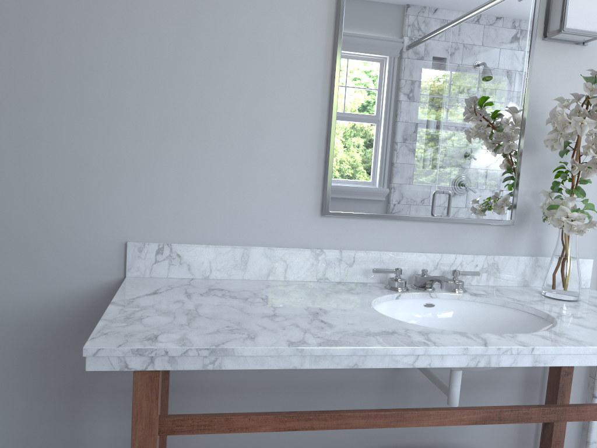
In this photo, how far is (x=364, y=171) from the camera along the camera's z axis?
170 cm

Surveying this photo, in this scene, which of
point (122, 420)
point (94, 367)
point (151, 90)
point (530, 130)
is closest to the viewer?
point (94, 367)

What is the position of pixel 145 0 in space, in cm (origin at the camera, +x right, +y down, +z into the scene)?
(-45, -66, 154)

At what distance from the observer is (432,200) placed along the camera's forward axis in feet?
5.77

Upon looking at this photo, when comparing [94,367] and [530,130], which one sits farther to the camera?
[530,130]

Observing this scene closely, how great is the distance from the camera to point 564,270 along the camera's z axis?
1688mm

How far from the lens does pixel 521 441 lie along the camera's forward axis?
1.98 metres

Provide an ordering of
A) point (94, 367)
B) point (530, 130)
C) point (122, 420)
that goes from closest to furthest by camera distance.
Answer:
1. point (94, 367)
2. point (122, 420)
3. point (530, 130)

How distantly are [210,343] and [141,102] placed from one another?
85cm

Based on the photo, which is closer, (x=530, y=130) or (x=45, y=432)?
(x=45, y=432)

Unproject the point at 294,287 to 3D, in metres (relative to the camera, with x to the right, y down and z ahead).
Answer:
(-0.01, 0.20, 1.62)

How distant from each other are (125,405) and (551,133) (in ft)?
5.33

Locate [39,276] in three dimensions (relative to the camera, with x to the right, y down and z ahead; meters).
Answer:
(-0.79, 0.16, 1.57)

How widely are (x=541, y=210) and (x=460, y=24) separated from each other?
683 mm

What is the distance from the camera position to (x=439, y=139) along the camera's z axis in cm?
174

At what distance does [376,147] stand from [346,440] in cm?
103

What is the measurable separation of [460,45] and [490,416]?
45.5 inches

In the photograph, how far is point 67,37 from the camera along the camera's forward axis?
151cm

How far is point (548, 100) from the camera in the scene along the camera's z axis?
1826 mm

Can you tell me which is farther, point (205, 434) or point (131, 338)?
point (205, 434)

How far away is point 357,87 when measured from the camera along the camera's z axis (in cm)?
166

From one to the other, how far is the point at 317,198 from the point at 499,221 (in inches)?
25.9

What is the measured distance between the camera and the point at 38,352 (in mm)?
1599
